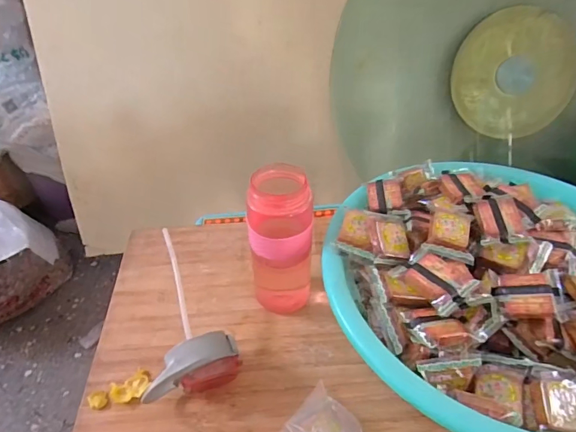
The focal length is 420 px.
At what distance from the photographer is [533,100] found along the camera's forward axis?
3.758 feet

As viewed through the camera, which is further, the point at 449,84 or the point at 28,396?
the point at 449,84

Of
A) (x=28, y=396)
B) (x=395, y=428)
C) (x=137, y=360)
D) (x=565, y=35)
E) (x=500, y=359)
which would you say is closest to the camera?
(x=500, y=359)

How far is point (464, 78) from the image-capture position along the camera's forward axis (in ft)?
3.747

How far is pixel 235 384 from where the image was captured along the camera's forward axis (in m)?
0.471

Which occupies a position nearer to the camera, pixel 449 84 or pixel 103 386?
pixel 103 386

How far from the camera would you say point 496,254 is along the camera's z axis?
1.426 ft

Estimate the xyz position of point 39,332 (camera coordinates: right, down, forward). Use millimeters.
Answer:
(-613, 288, 1035)

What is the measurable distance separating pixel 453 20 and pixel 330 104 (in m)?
0.436

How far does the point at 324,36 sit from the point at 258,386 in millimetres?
949

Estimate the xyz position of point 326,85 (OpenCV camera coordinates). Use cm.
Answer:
(10.6, -36.0, 115.3)

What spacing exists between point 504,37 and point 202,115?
833 millimetres

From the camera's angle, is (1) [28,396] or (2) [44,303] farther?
(2) [44,303]

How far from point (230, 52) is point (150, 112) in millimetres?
271

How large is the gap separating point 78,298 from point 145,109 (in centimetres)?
53.4

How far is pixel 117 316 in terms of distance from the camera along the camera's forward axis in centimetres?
54.4

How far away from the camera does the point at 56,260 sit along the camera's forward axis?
1123 millimetres

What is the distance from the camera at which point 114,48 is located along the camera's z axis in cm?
109.0

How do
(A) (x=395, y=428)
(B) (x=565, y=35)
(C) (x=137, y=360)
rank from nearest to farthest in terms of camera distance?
(A) (x=395, y=428) < (C) (x=137, y=360) < (B) (x=565, y=35)

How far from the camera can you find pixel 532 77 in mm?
1124

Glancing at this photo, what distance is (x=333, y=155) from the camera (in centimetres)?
117.7

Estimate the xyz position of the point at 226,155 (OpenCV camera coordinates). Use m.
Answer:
(-0.174, -0.173, 1.189)

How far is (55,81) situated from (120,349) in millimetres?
847
